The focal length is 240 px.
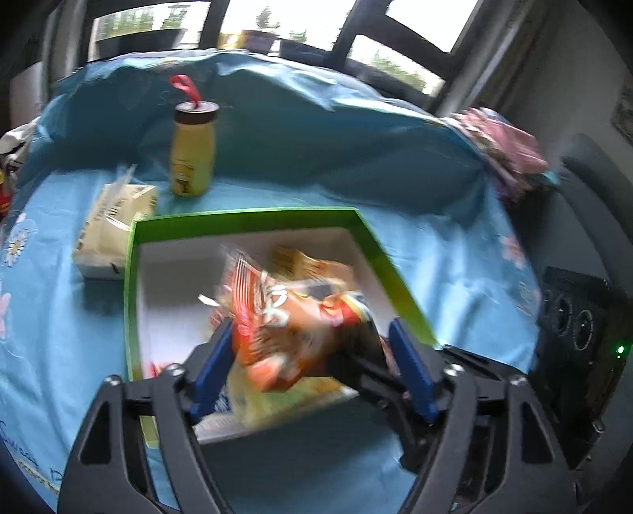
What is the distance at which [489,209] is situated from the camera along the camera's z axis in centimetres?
55.7

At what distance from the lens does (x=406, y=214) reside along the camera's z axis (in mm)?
478

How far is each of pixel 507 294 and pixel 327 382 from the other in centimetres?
56.9

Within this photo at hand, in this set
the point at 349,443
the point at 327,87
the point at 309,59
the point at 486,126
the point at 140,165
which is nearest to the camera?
the point at 349,443

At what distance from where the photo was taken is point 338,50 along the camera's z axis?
0.777 metres

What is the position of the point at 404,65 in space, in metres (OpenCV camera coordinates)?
(0.464, -1.037, 0.934)

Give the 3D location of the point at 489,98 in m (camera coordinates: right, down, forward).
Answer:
(0.862, -0.806, 0.781)

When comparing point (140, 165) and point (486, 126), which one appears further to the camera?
point (486, 126)

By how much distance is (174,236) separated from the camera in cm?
22.2

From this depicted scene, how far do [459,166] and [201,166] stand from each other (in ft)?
1.971

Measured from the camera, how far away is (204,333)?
8.54 inches

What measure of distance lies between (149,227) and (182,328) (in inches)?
4.19

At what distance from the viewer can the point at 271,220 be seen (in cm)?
26.9

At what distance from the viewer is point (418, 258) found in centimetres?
40.0

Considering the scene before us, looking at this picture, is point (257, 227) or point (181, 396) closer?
point (181, 396)

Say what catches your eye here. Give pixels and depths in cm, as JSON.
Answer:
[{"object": "green box", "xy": [245, 217], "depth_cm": 24.8}, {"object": "yellow bottle", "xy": [192, 158], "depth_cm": 28.6}, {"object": "cream packet", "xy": [114, 229], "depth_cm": 18.4}, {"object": "blue flowered cloth", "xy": [455, 253], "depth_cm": 46.0}]

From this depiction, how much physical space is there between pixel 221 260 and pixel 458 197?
1.882 ft

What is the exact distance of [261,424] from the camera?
129mm
